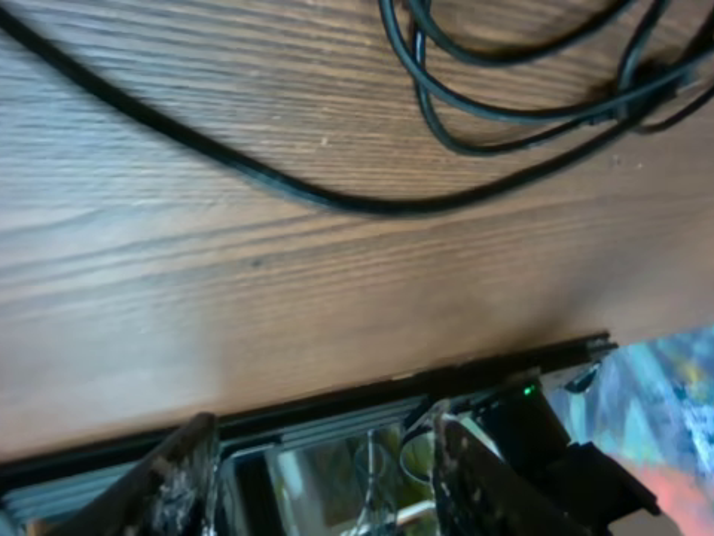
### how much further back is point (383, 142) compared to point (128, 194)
About 1.0in.

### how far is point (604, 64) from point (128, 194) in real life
About 7.4in.

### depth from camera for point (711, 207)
About 14.0in.

